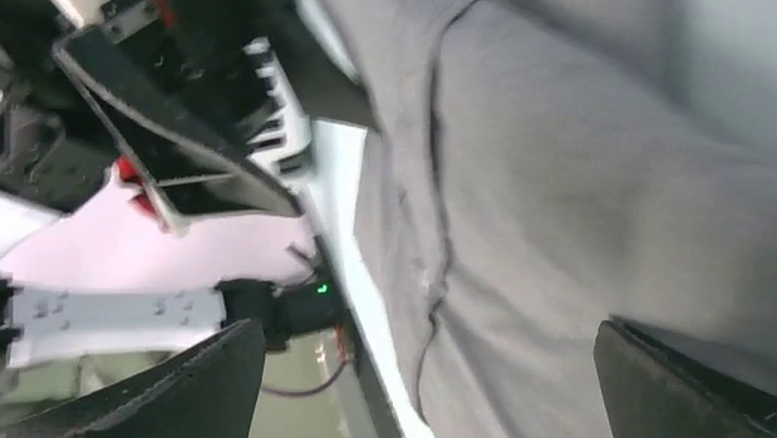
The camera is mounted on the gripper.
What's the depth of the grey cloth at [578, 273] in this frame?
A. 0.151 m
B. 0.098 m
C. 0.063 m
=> A.
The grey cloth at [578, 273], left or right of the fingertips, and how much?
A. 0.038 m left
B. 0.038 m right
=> B.
